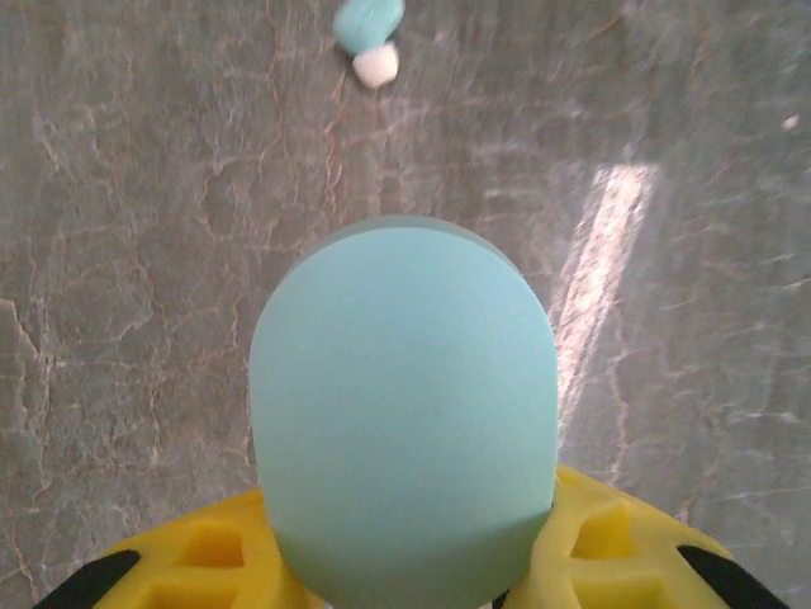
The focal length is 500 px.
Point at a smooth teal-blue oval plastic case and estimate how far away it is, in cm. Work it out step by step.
Position in the image: (403, 367)
Endpoints: (252, 412), (556, 412)
Span in the image = 556 - 252 = 304 px
True span ≈ 4.0 cm
Depth = focal length · true span / span in the image = 500 · 4.0 / 304 = 6.6 cm
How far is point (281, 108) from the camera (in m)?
0.143
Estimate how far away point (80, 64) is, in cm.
13.7
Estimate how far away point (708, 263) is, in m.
0.157
